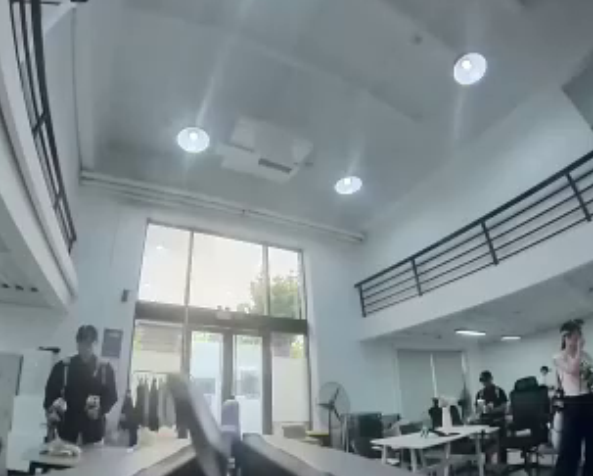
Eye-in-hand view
Tell me how far into the scene the spot at (410, 44) sits, measured from the camera.
=> 4.18 metres.
From the camera's point of view, is the spot at (124, 365) more than 2 metres away? Return a boolean.
=> True
depth from camera for the spot at (278, 249)
=> 6.38 metres.
Compute the norm of the vector from the spot at (124, 365) to the spot at (278, 249).
=> 3.88 metres.
